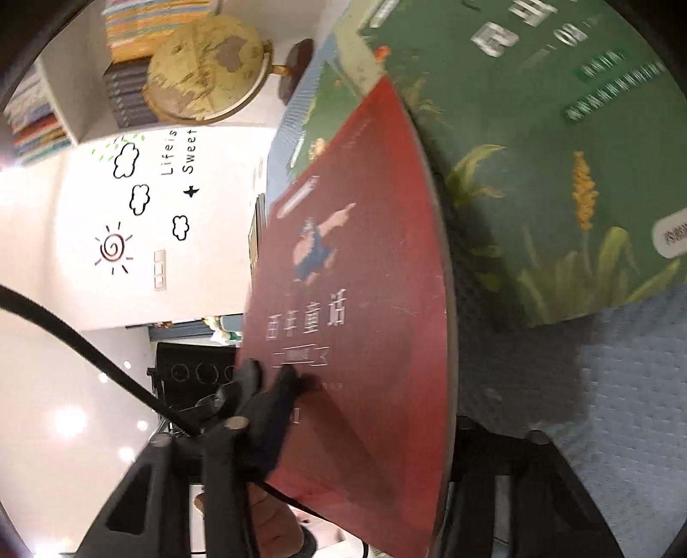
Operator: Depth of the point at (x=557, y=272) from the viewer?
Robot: 7.2 centimetres
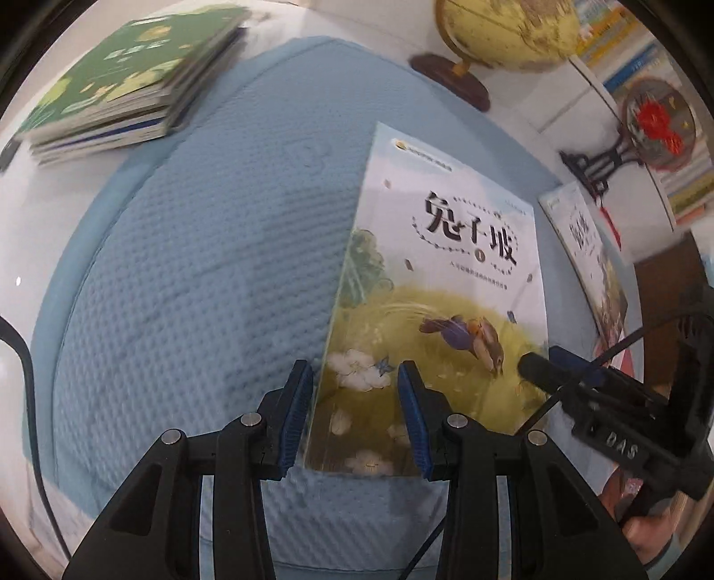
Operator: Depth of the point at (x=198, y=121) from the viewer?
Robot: 13.4 centimetres
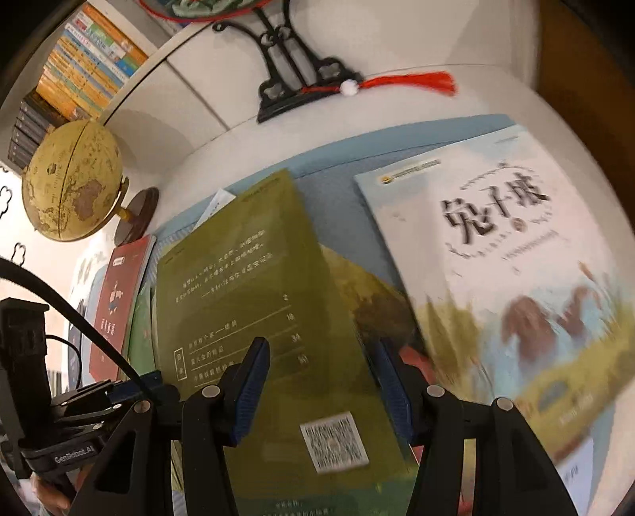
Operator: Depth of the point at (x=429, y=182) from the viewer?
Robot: 15.0 centimetres
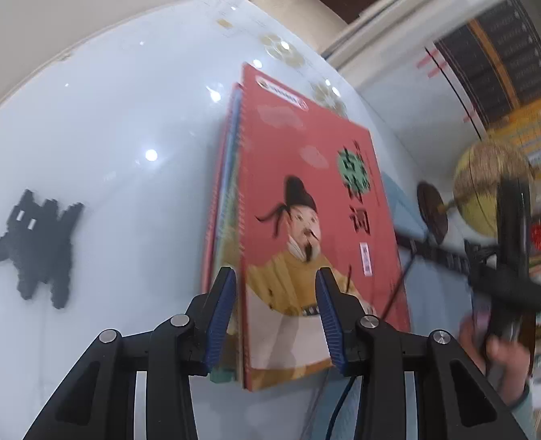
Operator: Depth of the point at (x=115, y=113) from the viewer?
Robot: 15.9 centimetres
